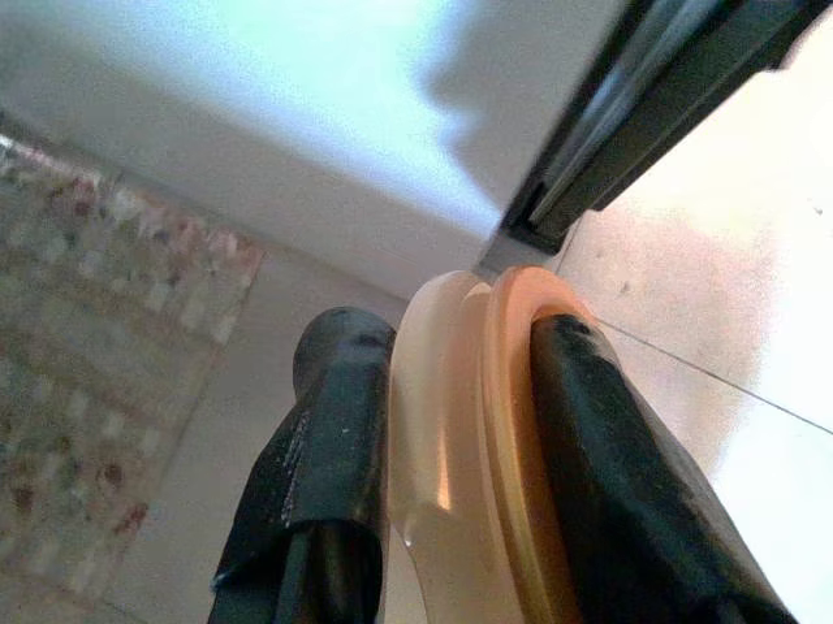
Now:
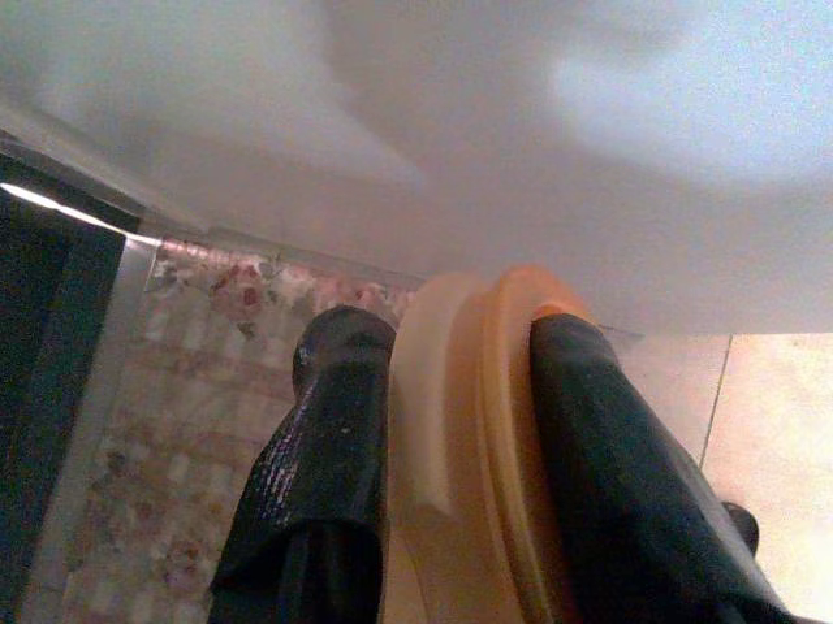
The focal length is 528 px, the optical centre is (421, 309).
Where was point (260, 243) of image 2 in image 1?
[104, 163]
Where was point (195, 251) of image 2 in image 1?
[42, 158]
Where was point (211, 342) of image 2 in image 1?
[33, 244]
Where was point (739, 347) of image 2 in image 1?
hidden
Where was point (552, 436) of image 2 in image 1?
on the gripper
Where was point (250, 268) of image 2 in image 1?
[89, 183]
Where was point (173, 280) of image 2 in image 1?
[14, 181]
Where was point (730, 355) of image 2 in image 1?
hidden
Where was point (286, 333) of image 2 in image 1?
[106, 249]
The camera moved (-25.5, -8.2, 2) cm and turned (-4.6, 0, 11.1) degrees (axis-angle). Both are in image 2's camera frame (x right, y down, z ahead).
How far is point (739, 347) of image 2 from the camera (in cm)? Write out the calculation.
Match in image 1: hidden, so can't triangulate
Depth ≈ 63.8 cm
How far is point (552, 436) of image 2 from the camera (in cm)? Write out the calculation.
Match in image 1: it moves with the camera, so can't triangulate
Depth ≈ 6.3 cm
